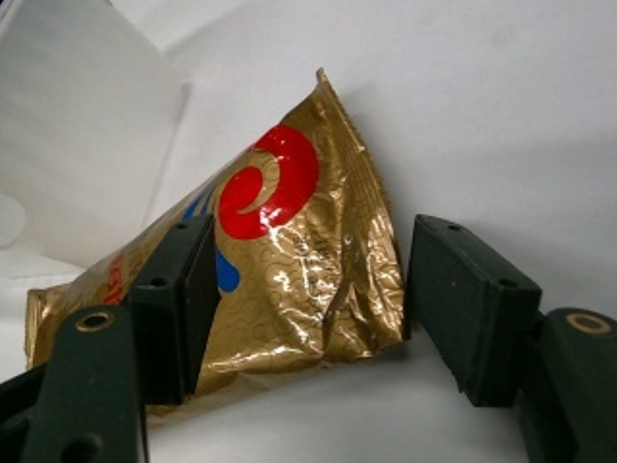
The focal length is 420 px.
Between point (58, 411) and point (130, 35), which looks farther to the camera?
point (130, 35)

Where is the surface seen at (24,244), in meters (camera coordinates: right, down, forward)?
(-0.122, 0.005, 0.170)

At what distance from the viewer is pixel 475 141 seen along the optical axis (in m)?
0.121

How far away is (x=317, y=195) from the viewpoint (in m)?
0.116

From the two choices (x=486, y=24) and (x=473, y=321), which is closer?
(x=473, y=321)

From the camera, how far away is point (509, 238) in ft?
0.347

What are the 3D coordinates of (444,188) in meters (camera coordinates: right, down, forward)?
(0.038, -0.012, 0.121)

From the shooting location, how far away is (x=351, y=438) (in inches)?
4.31

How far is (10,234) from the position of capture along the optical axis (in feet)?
0.617

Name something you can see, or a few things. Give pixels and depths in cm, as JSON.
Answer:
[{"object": "tub", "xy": [51, 145], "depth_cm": 17.0}, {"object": "packet", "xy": [294, 240], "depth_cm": 11.4}]

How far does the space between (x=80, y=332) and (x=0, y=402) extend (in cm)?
1.5

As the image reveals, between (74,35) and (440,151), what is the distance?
16.8cm

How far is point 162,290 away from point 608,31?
12.3cm

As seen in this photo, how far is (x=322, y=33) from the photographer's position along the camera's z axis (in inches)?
7.22

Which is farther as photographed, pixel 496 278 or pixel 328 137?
pixel 328 137

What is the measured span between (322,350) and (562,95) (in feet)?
0.291

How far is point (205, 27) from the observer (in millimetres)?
263

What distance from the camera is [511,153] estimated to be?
11.3 centimetres
